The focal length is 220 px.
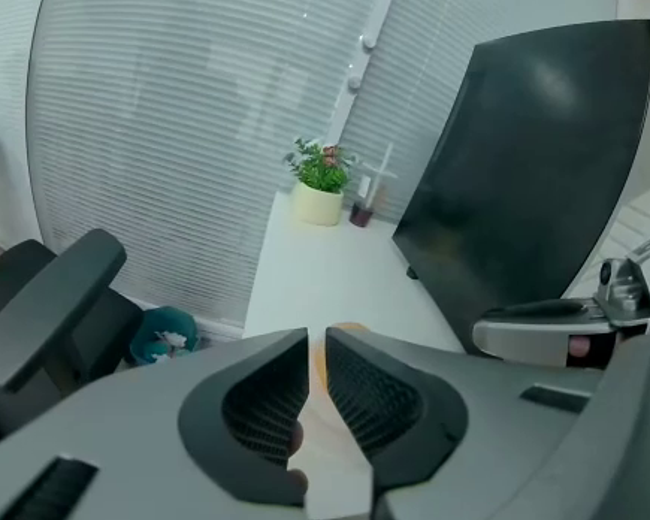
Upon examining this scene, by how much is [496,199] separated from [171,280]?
95.1 cm

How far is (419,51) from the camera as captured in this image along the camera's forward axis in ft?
1.291

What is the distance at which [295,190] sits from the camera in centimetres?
47.1

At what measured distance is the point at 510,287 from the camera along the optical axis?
230mm

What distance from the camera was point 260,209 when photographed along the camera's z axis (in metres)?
0.621

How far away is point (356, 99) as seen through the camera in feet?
1.518

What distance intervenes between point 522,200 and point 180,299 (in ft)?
3.362

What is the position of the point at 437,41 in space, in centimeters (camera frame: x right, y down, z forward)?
(30.0, -54.3, 37.5)

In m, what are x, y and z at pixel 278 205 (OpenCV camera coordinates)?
(-0.108, -0.124, 0.503)

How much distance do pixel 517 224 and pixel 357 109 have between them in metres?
0.448

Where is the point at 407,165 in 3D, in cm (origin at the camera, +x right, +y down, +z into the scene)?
(23.8, -26.4, 58.5)

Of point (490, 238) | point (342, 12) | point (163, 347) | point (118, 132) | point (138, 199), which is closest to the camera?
point (490, 238)

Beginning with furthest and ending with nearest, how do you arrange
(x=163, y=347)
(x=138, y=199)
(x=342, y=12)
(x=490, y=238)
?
(x=163, y=347)
(x=138, y=199)
(x=342, y=12)
(x=490, y=238)

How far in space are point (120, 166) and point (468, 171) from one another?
0.863m

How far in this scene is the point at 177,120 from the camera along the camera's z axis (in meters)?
0.439

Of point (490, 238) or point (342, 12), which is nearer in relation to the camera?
point (490, 238)

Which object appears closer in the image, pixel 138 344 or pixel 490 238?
pixel 490 238

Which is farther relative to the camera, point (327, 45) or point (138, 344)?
point (138, 344)

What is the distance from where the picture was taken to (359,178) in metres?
0.522

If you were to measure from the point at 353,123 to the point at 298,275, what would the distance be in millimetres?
419

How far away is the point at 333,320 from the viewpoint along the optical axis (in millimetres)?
289

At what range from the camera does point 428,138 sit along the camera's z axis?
21.36 inches

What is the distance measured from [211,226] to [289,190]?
0.879 feet
